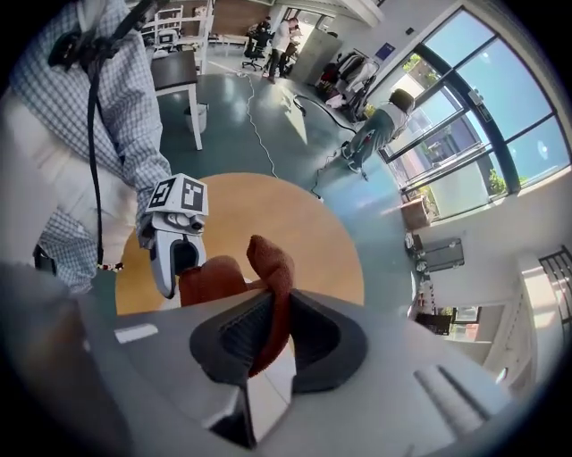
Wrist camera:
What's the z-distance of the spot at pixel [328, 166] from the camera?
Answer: 182 cm.
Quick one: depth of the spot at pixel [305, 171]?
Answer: 162 cm.
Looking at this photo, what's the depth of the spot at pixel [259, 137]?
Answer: 149 cm.
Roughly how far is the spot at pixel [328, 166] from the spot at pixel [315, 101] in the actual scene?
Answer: 199 cm.
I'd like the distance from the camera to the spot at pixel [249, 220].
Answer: 46 cm.
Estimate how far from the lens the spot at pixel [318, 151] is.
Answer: 182 cm.
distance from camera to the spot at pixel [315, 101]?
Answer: 235 cm.
